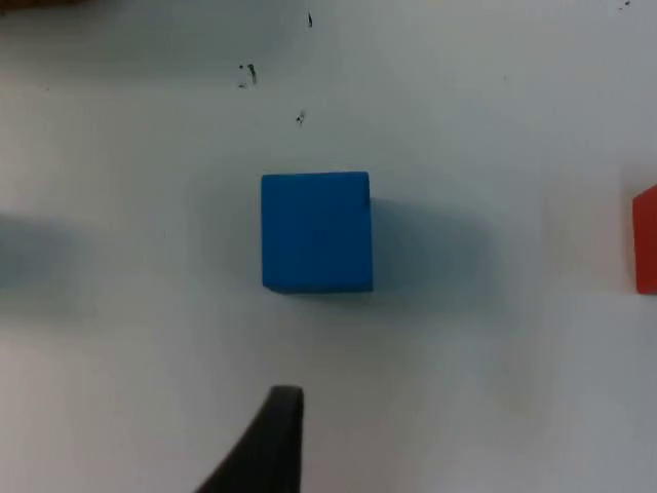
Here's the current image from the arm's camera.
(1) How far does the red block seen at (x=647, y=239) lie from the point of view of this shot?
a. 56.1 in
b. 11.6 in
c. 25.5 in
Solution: b
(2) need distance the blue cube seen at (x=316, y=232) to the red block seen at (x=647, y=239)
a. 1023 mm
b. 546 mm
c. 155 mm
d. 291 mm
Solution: c
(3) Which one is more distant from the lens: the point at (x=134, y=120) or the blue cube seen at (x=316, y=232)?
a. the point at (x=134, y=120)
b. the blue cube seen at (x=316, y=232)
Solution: a
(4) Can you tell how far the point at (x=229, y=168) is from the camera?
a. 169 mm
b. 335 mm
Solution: b
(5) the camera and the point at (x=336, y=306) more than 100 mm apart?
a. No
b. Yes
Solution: b
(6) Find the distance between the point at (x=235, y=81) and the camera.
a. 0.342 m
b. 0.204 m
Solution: a
